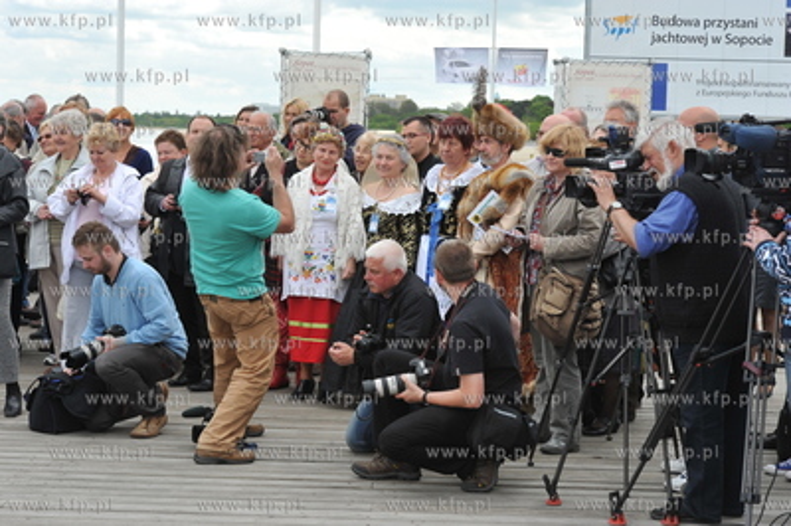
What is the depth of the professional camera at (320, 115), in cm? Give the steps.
Opposite edges: (303, 113), (332, 119)
Real size ≈ 20.1 cm
Apparent size = √((332 - 303)² + (119 - 113)²) = 30 px
Focal length ≈ 1800 px
Distance = focal length · real size / apparent size = 1800 · 20.1 / 30 = 1206.0 cm
